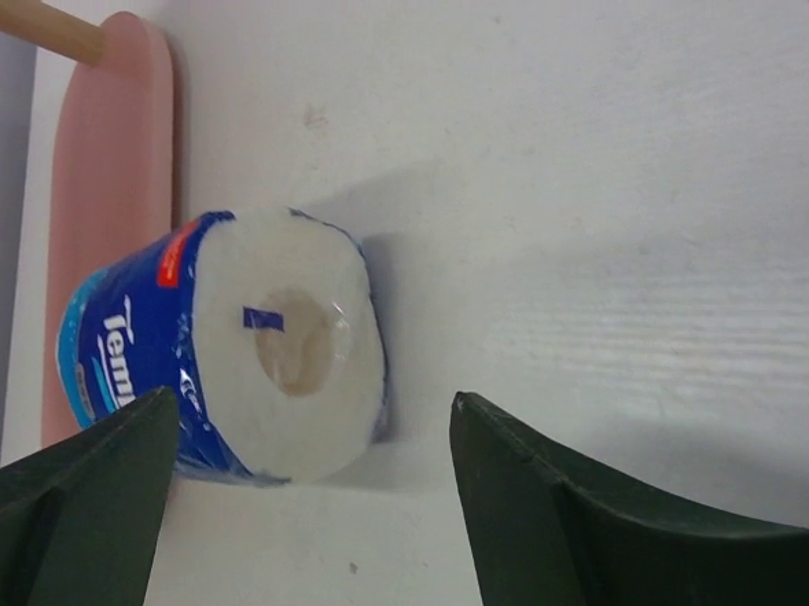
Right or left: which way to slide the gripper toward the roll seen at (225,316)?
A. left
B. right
A
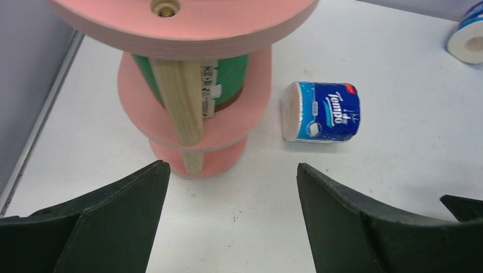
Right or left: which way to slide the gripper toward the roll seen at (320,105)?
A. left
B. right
B
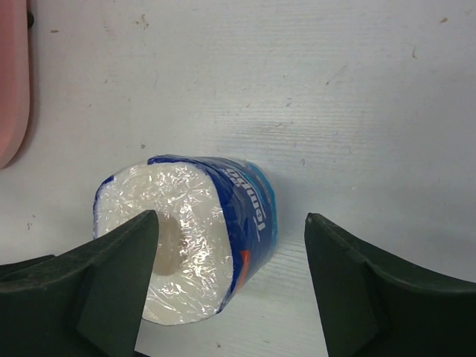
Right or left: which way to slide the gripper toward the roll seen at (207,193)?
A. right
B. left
B
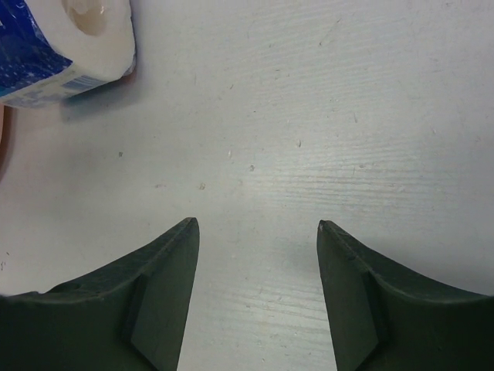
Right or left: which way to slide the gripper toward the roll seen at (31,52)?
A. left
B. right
A
